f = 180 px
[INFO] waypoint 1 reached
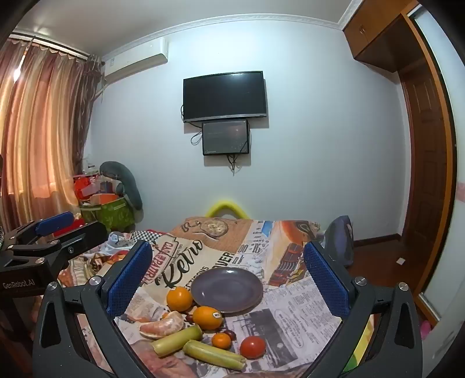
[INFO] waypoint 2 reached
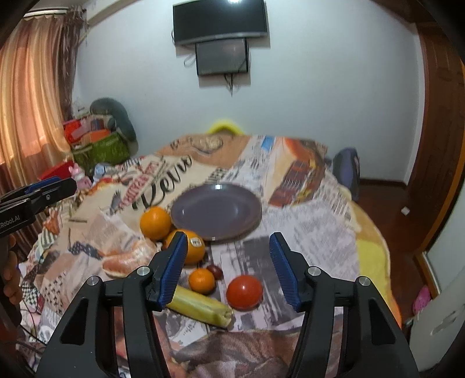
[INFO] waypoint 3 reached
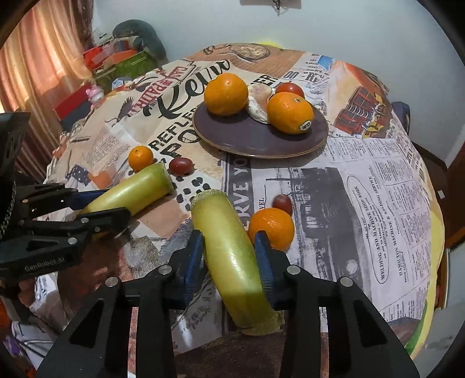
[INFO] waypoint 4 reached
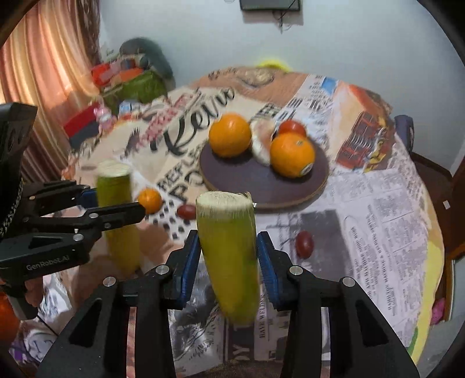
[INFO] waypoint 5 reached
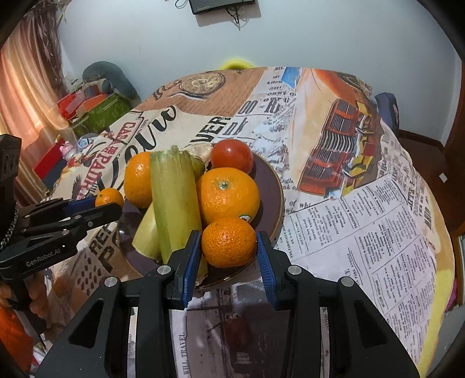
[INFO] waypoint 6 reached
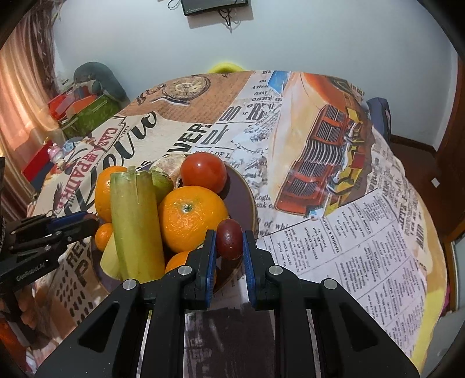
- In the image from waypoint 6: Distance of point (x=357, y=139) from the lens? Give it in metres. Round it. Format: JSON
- {"value_m": 0.2}
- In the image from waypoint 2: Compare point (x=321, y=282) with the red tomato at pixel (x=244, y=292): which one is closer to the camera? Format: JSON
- {"value": "point (x=321, y=282)"}
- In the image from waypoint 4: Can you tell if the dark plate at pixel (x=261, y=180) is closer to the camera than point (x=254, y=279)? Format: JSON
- {"value": false}
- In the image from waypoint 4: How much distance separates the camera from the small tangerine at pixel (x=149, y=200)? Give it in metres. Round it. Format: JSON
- {"value_m": 0.2}
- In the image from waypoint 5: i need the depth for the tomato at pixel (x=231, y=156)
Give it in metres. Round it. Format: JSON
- {"value_m": 0.2}
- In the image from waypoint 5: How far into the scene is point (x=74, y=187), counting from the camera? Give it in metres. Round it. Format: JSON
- {"value_m": 0.3}
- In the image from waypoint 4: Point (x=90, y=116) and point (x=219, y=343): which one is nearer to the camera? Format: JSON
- {"value": "point (x=219, y=343)"}
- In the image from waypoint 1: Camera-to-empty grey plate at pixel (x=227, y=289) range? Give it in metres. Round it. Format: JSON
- {"value_m": 0.4}
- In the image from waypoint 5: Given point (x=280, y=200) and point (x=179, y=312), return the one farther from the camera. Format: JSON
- {"value": "point (x=280, y=200)"}
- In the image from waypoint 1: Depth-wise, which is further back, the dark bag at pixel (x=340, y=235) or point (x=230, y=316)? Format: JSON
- {"value": "dark bag at pixel (x=340, y=235)"}
